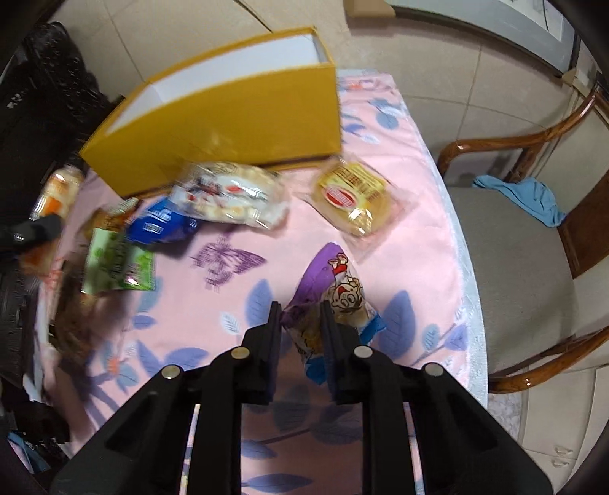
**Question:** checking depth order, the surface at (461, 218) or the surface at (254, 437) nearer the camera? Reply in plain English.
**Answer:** Looks like the surface at (254, 437).

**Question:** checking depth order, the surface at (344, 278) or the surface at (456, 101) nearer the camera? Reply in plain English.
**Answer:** Looks like the surface at (344, 278).

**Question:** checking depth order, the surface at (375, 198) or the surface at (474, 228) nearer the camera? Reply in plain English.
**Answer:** Looks like the surface at (375, 198).

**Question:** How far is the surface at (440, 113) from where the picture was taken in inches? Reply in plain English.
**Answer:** Roughly 17.9in from the viewpoint.

